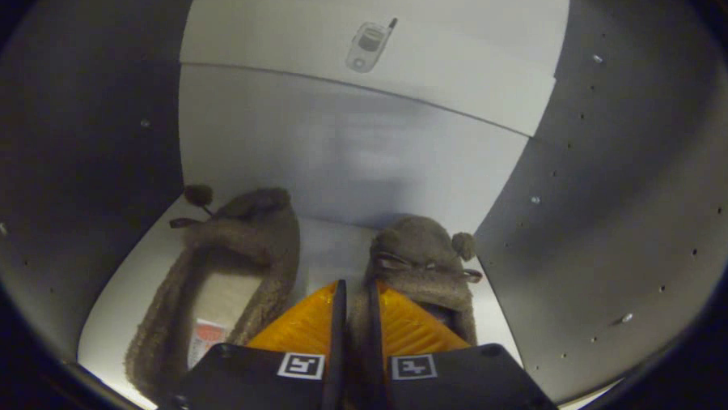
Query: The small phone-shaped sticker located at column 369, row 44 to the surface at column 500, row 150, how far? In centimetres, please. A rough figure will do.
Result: about 16 cm
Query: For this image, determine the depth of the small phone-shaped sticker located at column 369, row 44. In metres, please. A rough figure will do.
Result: about 0.16 m
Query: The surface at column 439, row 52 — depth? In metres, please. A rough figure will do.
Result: about 0.17 m
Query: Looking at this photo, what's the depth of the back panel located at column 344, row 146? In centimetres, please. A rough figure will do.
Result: about 22 cm
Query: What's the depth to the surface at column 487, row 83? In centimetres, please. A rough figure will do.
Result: about 18 cm
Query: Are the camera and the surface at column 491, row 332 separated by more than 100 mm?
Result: yes
